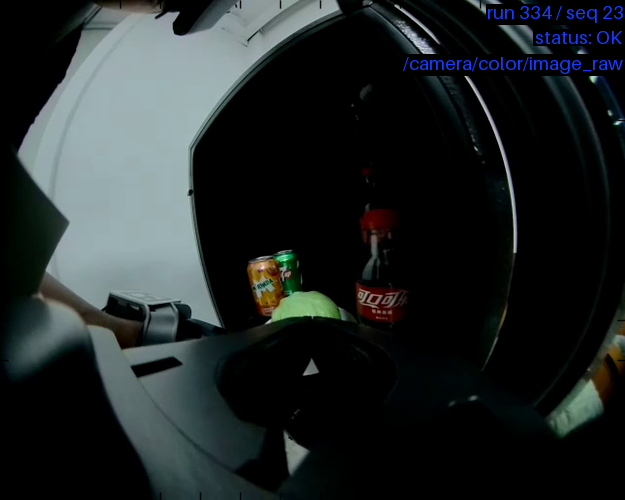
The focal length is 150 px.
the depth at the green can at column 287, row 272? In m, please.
0.311
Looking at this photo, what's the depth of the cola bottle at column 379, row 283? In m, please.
0.113
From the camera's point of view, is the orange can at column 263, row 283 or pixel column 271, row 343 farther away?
orange can at column 263, row 283
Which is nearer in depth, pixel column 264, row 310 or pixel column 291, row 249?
pixel column 264, row 310
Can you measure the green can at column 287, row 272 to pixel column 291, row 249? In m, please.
0.057
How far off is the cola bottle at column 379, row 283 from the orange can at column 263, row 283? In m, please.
0.207
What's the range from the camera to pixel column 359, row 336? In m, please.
0.070
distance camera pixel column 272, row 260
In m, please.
0.275
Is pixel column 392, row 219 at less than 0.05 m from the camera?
No.
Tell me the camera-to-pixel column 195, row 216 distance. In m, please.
0.213
